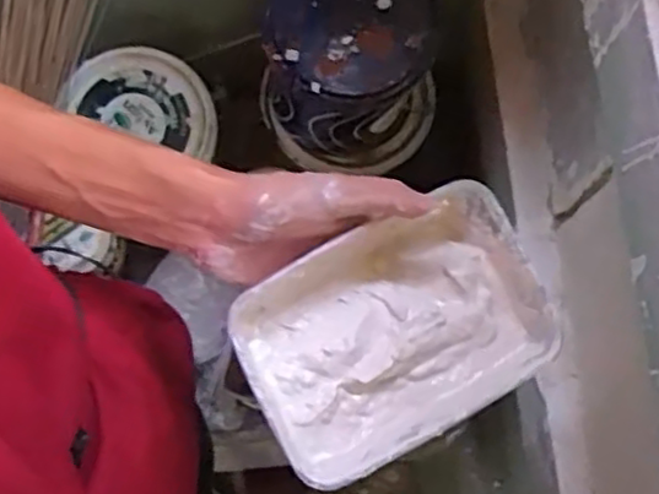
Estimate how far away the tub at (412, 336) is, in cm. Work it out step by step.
Opposite edges: (257, 404), (531, 266)
Real size ≈ 17.1 cm
Size in pixels = sqrt((531 - 257)^2 + (404 - 266)^2) = 307 px
Focal length ≈ 790 px
Distance = focal length * real size / size in pixels = 790 * 17.1 / 307 = 44.0 cm
